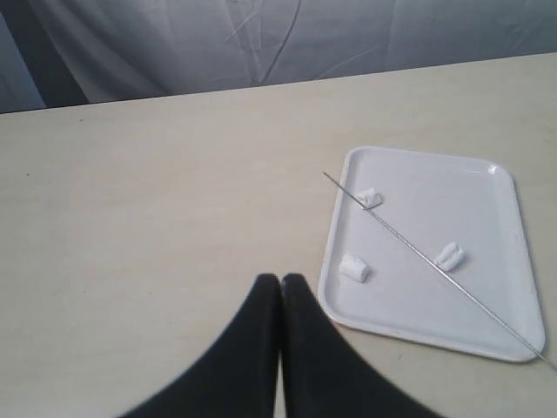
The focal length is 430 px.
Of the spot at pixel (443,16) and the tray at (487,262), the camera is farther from the spot at pixel (443,16).
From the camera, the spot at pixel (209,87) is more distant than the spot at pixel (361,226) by 37.7 cm.
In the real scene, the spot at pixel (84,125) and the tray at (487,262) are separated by 55.2 cm, point to point.
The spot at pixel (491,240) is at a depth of 45.5 cm.
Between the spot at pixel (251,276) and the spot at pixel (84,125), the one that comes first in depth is the spot at pixel (251,276).
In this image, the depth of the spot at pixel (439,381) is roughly 35.2 cm.
